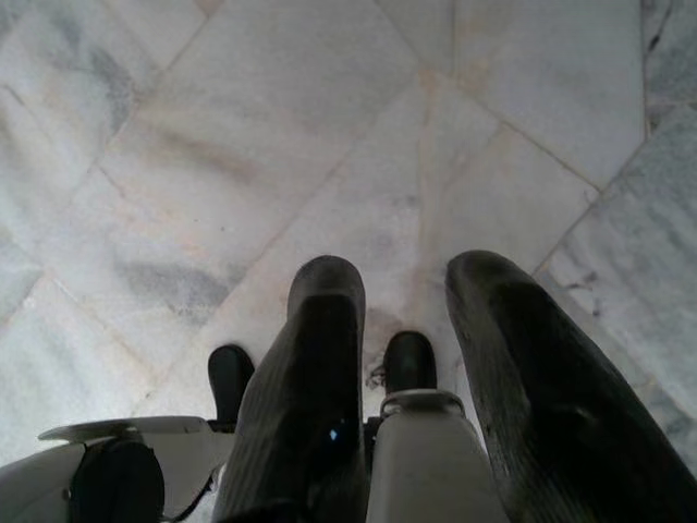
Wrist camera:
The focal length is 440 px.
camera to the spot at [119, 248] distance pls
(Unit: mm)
688 millimeters.

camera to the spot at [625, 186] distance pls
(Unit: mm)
597 millimeters.

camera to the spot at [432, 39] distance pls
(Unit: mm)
634 millimeters.

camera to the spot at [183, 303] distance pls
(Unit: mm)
666 millimeters.

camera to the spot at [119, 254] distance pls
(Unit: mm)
688 millimeters.

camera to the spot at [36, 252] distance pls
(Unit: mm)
710 millimeters.

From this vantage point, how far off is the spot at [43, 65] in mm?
722 millimeters.

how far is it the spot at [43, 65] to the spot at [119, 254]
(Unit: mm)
346 millimeters.

